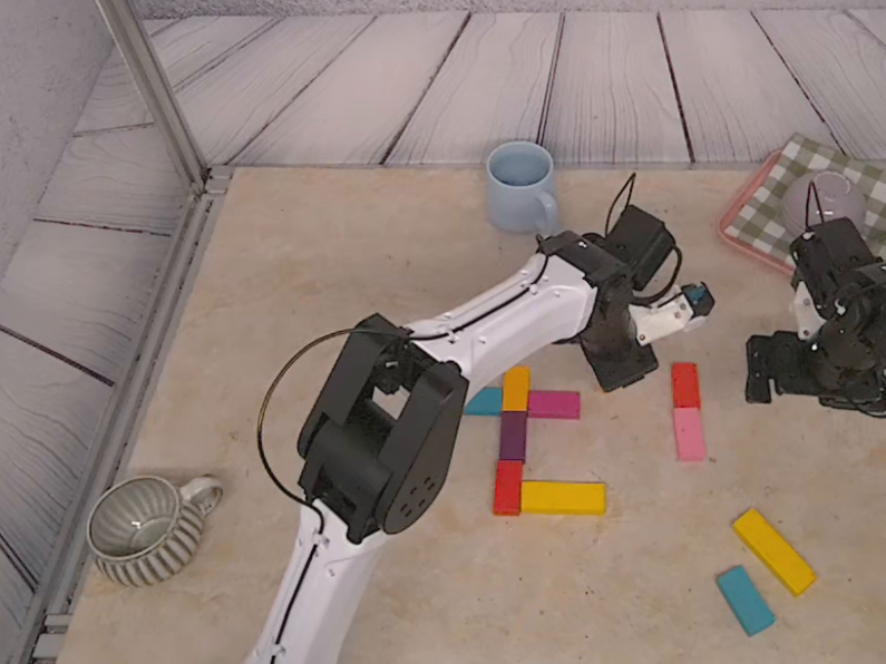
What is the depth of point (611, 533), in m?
0.890
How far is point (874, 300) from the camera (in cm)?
65.9
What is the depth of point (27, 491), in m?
0.879
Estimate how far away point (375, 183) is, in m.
1.234
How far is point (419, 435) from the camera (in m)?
0.739
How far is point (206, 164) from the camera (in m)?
1.265
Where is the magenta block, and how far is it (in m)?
(545, 404), 0.984 m
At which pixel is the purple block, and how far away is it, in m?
(513, 423), 0.962 m
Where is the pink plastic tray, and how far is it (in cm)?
(757, 184), 120.7 cm
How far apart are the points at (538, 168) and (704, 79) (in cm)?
26.1
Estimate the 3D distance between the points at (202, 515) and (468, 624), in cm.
30.1
